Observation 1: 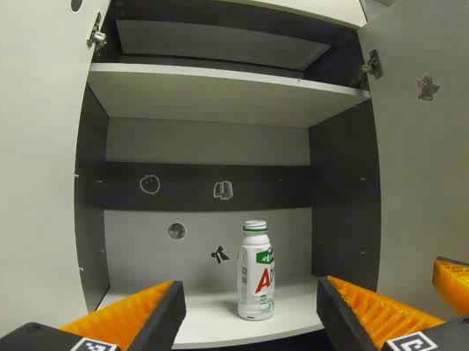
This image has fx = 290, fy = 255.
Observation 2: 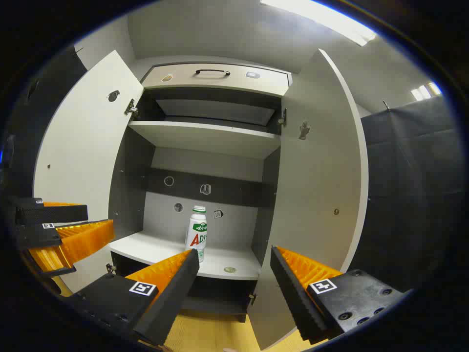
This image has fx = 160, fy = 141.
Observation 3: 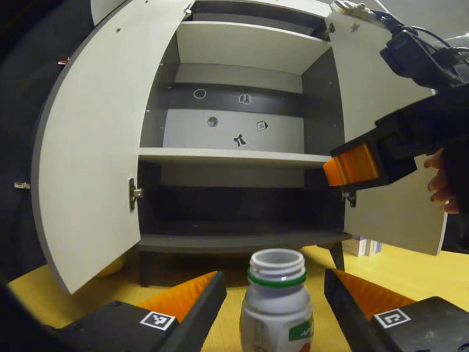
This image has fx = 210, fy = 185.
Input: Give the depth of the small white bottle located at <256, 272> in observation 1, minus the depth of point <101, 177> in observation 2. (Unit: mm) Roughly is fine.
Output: 129 mm
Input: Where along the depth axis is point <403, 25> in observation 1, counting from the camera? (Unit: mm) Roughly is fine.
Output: Around 336 mm
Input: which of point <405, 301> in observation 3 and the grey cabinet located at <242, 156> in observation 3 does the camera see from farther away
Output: The grey cabinet located at <242, 156> in observation 3
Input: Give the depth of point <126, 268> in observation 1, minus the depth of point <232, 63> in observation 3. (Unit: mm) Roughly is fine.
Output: -100 mm
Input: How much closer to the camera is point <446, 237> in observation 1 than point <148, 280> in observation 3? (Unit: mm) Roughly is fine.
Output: 108 mm
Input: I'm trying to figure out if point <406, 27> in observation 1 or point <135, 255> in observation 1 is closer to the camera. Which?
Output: Point <406, 27> in observation 1
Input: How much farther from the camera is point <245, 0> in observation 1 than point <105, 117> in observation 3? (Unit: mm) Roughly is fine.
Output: 173 mm
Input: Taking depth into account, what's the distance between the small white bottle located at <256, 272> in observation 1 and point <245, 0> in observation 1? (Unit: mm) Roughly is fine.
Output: Around 526 mm
